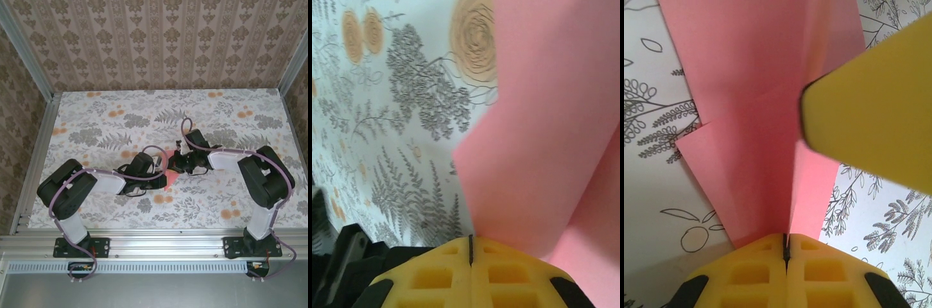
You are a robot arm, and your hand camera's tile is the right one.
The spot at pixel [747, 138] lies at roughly 0.086m from the camera.
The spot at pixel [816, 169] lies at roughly 0.110m from the camera.
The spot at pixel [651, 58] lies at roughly 0.070m from the camera.
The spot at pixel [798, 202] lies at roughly 0.104m from the camera.
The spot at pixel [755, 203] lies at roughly 0.088m from the camera.
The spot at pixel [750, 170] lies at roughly 0.087m from the camera.
